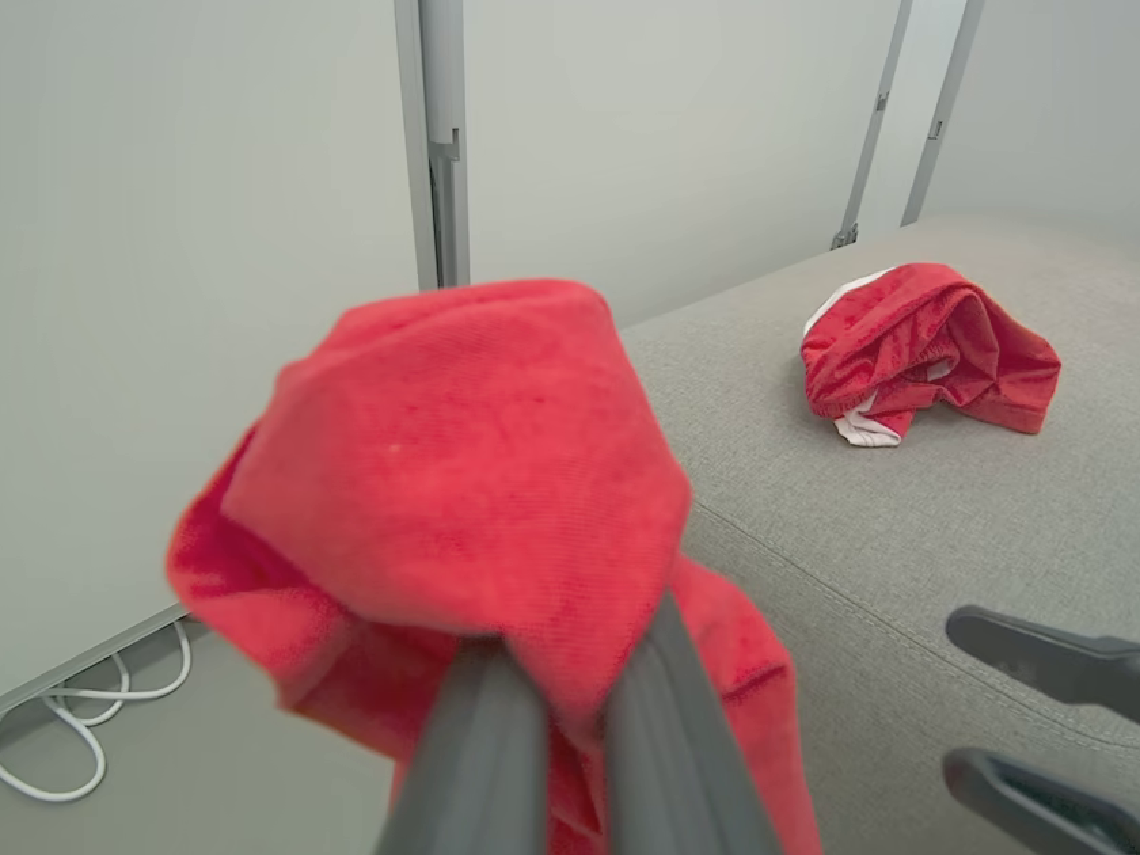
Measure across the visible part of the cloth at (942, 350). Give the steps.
True size ≈ 17.0 cm
Opposite edges: (804, 363), (1046, 342)
Size in pixels = sqrt((1046 - 804)^2 + (363 - 342)^2) = 243 px
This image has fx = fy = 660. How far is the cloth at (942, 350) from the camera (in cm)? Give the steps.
Distance = focal length * true size / size in pixels = 660 * 17.0 / 243 = 46.2 cm
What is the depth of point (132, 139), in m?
0.495
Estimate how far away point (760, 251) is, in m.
1.281
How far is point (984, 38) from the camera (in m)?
1.182
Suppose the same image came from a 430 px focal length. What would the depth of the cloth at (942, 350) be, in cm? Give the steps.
Distance = focal length * true size / size in pixels = 430 * 17.0 / 243 = 30.1 cm
